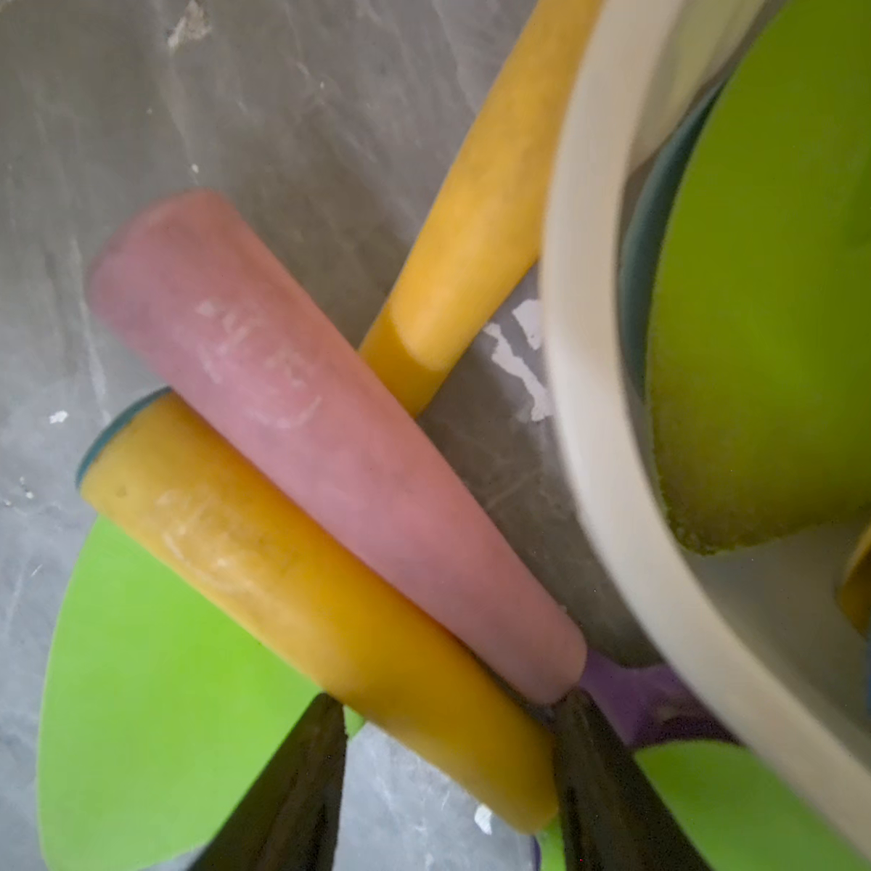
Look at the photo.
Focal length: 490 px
If this photo were flipped vertically, which side would the blue end cap near (x=119, y=435) be on, right or left?
[A] left
[B] right
Answer:
[A] left
Suppose wrapping paper unrolled sideways across the frame reached the blue end cap near (x=119, y=435) first and the pink handle near (x=319, y=422) second. Which edge, left or right, did it start at?
[A] right
[B] left
Answer:
[B] left
